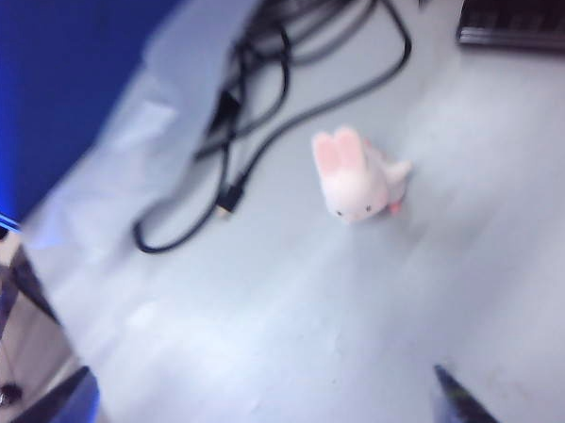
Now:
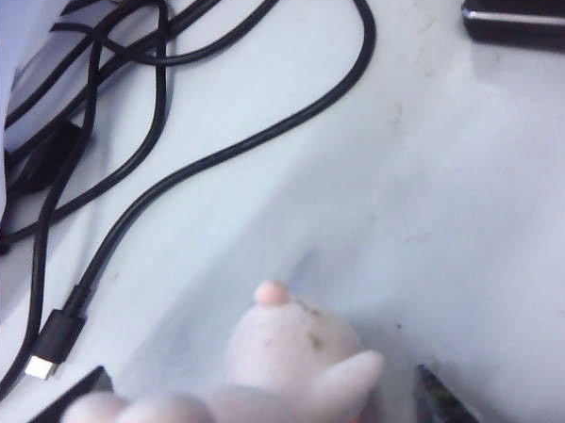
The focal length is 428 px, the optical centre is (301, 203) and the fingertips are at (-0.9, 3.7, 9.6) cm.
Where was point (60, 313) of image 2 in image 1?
[233, 185]
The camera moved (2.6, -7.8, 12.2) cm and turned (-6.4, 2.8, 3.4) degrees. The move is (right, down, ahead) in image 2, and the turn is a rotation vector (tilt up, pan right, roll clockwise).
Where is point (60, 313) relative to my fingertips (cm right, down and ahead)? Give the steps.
In image 1: (233, 185)
Lens distortion: small
Corrected for the turn = (233, 185) rotated by (6.4, -2.8, -3.4) degrees = (208, 141)
Shift in y = 141 - 313 = -172 px
Pixels from centre = 141 - 203 = -62 px
Depth = (focal length · move down - pixels from centre · move ahead) / shift = (428 · (-7.8) - (-62) · 12.2) / (-172) = (-3338.4 - (-756.4)) / (-172) = -2582 / (-172) = 15.0 cm
Right of the camera = (x - centre x) · depth / focal length = (60 - 301) · 15.0 / 428 = -8.4 cm
Down from the camera = (y - centre y) · depth / focal length = (313 - 203) · 15.0 / 428 = 3.9 cm
From the fingertips = (right, down, depth) - fingertips = (-8.4, 3.9, 15.0) - (-0.9, 3.7, 9.6) = (-7.5, 0.2, 5.4) cm
If I closed now, would that point be between the fingertips? no
